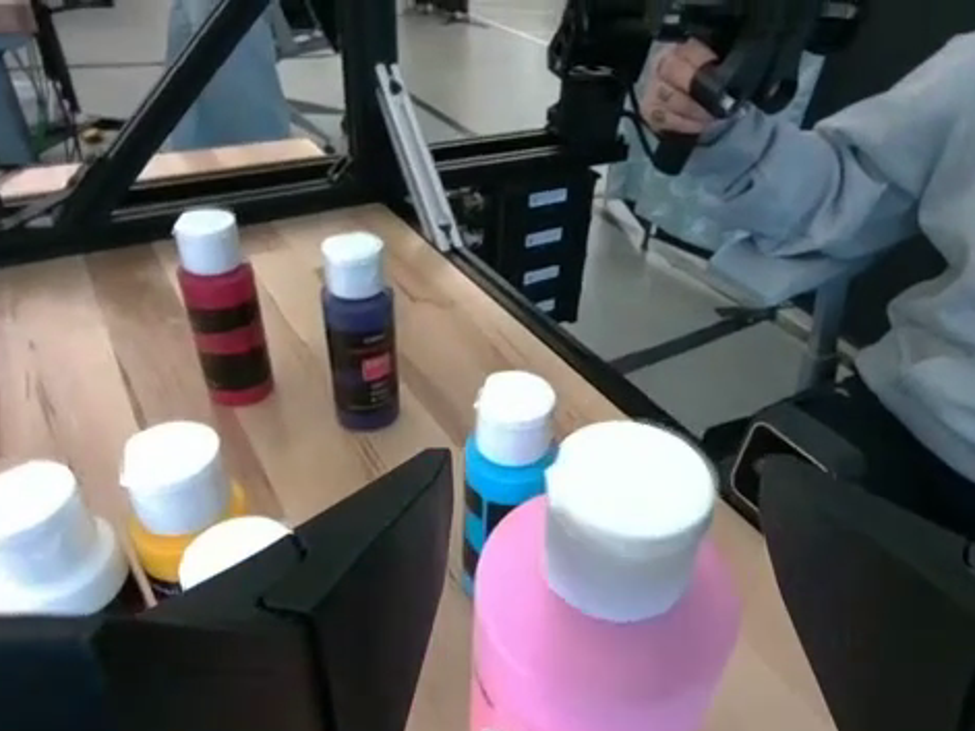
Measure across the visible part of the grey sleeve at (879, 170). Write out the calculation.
Real span ≈ 13.4 cm
Edge pixels: (854, 106), (905, 237)
Span in pixels = sqrt((905 - 854)^2 + (237 - 106)^2) = 141 px
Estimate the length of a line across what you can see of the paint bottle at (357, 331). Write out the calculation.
Real span ≈ 3.1 cm
Edge pixels: (328, 335), (393, 327)
Span in pixels = sqrt((393 - 328)^2 + (335 - 327)^2) = 65 px
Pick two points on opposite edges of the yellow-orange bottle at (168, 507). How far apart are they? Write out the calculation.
Real span ≈ 3.2 cm
Edge pixels: (128, 526), (228, 480)
Span in pixels = sqrt((228 - 128)^2 + (526 - 480)^2) = 110 px
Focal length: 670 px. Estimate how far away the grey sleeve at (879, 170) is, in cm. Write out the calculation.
Distance = focal length * real span / span in pixels = 670 * 13.4 / 141 = 63.7 cm
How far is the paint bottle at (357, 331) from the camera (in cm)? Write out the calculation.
Distance = focal length * real span / span in pixels = 670 * 3.1 / 65 = 32.0 cm
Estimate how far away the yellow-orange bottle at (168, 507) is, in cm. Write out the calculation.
Distance = focal length * real span / span in pixels = 670 * 3.2 / 110 = 19.5 cm
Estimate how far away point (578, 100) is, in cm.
66.6
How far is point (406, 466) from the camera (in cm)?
9.8
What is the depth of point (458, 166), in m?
0.61
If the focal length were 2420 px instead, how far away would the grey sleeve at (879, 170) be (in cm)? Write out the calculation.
Distance = focal length * real span / span in pixels = 2420 * 13.4 / 141 = 230.0 cm
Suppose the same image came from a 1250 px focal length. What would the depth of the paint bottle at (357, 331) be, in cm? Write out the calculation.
Distance = focal length * real span / span in pixels = 1250 * 3.1 / 65 = 59.6 cm
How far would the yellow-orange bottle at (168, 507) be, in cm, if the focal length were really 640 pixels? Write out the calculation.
Distance = focal length * real span / span in pixels = 640 * 3.2 / 110 = 18.6 cm
